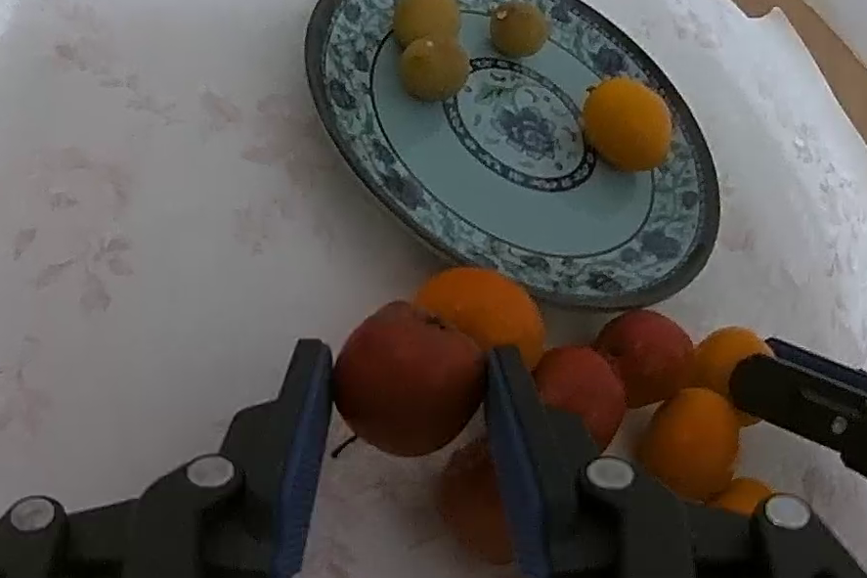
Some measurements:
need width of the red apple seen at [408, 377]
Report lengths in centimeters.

2.9 centimeters wide.

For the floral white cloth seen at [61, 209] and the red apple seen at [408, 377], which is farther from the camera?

The floral white cloth, by depth.

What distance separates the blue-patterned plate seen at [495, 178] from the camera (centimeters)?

Its depth is about 20.5 centimeters.

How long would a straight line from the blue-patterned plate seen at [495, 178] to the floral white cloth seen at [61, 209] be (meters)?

approx 0.140 meters

